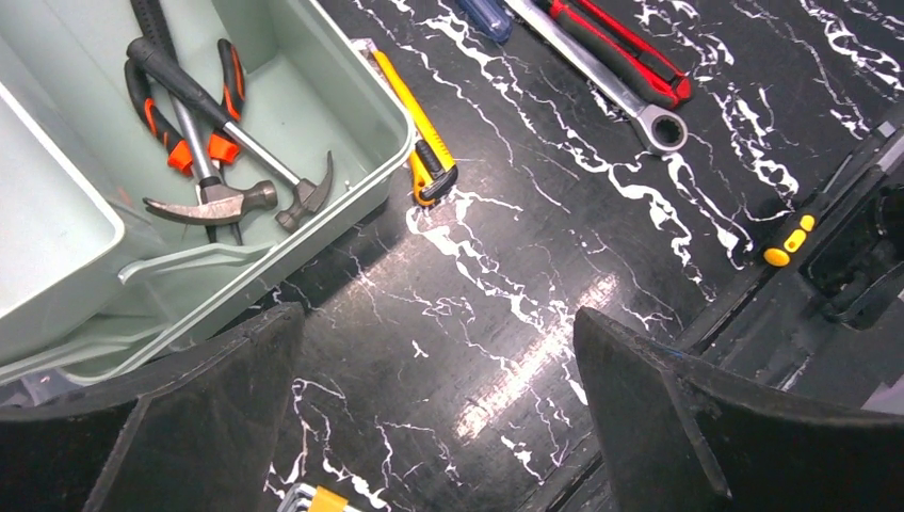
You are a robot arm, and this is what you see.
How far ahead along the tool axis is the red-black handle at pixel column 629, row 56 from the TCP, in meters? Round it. 0.29 m
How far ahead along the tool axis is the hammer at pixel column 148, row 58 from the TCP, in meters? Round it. 0.23 m
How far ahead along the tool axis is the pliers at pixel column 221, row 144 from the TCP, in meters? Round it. 0.19 m
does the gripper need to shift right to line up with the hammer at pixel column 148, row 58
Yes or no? no
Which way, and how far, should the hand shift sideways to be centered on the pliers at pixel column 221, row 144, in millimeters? 158 mm to the left
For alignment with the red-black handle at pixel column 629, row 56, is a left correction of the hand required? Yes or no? no
